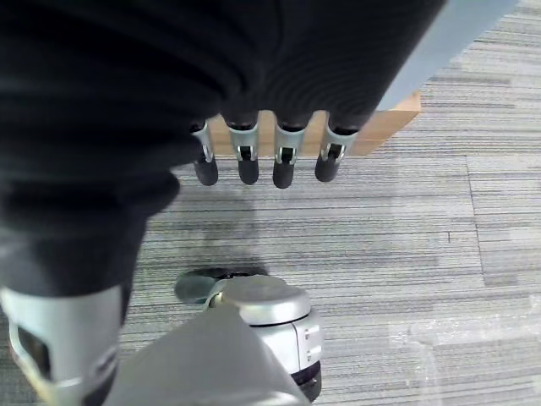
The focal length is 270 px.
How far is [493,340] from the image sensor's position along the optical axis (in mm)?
586

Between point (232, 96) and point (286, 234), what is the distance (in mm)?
534

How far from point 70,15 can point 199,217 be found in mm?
548

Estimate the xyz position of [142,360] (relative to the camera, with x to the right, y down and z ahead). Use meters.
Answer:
(-0.064, 0.081, 0.150)

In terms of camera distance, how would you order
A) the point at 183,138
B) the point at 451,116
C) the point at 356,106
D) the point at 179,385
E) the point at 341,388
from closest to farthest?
1. the point at 183,138
2. the point at 356,106
3. the point at 179,385
4. the point at 341,388
5. the point at 451,116

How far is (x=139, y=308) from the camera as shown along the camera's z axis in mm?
527

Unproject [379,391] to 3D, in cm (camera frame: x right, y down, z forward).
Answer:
(25.2, 36.2, 55.6)

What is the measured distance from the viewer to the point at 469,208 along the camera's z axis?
2.077ft

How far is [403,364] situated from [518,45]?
0.89 metres

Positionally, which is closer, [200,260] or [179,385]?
[179,385]

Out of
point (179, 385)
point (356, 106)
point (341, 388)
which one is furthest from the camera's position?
point (341, 388)

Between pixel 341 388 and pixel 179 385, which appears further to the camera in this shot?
pixel 341 388

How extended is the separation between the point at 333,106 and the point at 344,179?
0.57 meters

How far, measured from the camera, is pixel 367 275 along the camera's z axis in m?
0.59

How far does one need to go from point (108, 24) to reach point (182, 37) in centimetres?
1.1

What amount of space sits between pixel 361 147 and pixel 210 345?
0.54m

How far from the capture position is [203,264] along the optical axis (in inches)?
22.09

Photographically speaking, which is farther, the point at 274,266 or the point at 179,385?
the point at 274,266

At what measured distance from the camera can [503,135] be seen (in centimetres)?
66.9

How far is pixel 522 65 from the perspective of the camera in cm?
70.6

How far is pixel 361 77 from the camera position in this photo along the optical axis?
2.73 inches

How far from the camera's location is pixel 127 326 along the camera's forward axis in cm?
52.3

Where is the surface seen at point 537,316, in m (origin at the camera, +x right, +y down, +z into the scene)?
(0.629, 0.227, 0.594)
